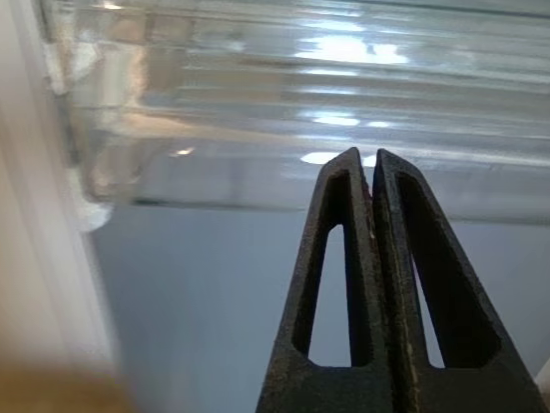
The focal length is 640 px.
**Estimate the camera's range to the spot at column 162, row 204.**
0.647 metres from the camera.

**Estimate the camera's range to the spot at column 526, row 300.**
0.756 metres from the camera.

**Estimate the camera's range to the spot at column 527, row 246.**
0.688 metres from the camera.

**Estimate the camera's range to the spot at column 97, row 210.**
0.651 metres from the camera.

